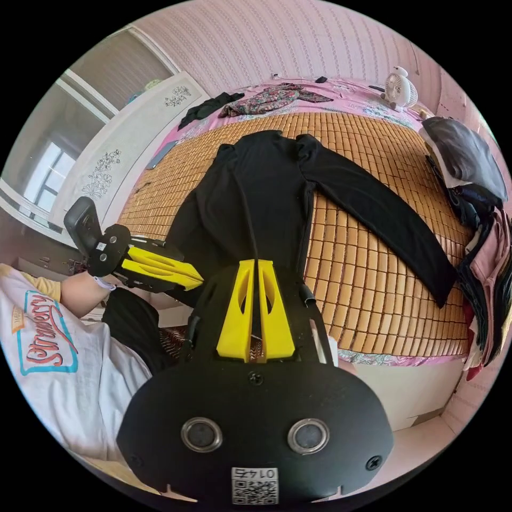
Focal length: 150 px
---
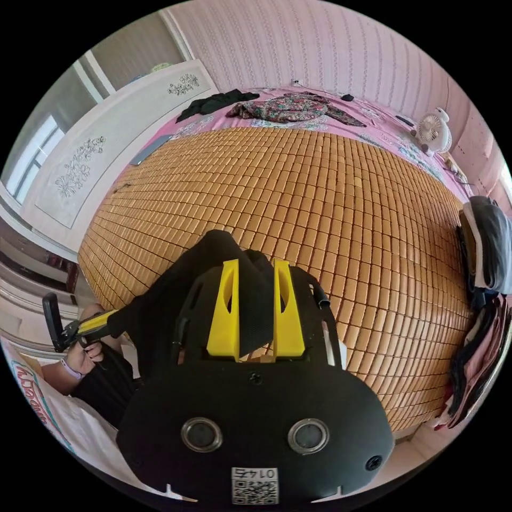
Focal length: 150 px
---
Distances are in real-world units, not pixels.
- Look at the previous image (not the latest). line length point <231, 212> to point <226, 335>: 35.3 cm.
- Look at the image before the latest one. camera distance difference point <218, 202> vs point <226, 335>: 33.5 cm.
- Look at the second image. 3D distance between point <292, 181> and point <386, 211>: 24.4 cm.
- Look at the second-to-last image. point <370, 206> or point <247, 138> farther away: Point <247, 138>.
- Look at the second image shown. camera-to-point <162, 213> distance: 38.2 cm.
